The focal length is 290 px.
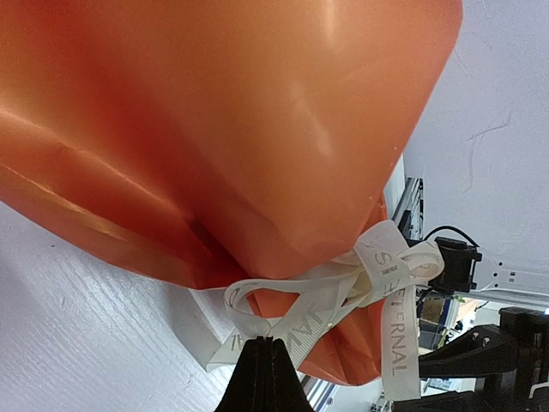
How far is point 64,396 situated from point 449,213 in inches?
27.39

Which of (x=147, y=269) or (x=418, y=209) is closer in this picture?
(x=147, y=269)

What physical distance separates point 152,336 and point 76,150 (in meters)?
0.11

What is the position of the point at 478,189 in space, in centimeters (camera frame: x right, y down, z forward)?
(43.8, -2.4, 49.8)

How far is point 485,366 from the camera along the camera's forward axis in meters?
0.12

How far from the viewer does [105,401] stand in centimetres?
11.8

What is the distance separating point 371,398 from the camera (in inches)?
23.03

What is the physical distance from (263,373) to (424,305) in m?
0.84

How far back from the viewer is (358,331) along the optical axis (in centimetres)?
14.8

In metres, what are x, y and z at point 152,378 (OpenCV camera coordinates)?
(-0.069, 0.107, 0.144)

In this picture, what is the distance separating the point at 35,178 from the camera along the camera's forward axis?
0.287 ft

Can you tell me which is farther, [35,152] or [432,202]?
[432,202]

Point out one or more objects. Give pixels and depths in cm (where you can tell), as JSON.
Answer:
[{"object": "orange paper", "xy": [214, 129]}, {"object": "ribbon", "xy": [390, 326], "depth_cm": 12.2}, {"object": "white table", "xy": [86, 326], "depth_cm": 11.4}]

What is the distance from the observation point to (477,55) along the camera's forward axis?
0.37 m

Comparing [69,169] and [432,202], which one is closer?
[69,169]

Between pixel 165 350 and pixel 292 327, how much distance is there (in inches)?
3.35

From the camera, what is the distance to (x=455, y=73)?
0.41 metres

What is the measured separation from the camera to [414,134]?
1.714 feet
